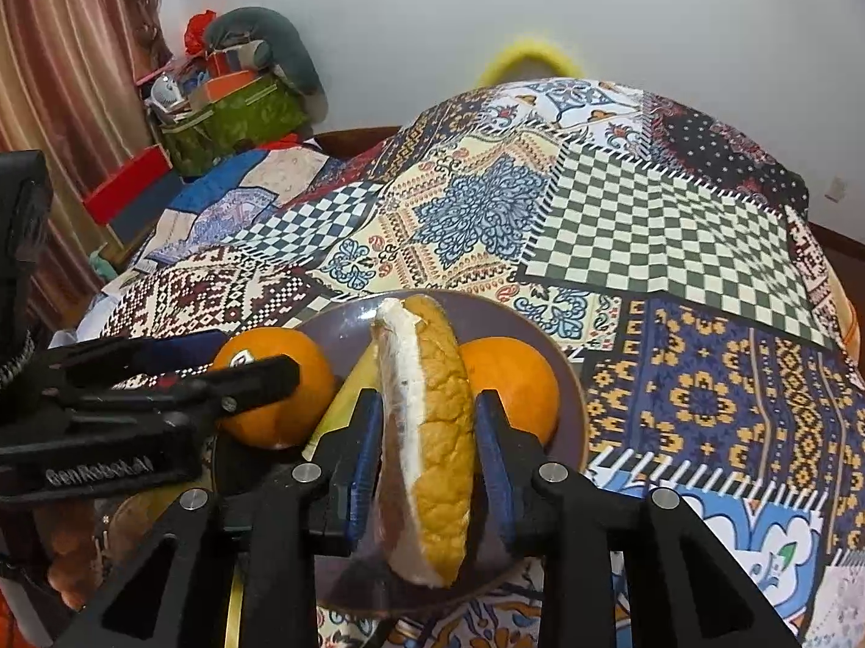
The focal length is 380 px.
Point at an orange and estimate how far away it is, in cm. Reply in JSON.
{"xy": [505, 364], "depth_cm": 14.9}
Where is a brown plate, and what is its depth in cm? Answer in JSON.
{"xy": [360, 584], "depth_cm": 12.2}
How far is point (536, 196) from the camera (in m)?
0.305
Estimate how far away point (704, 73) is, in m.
0.759
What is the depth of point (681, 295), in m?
0.208
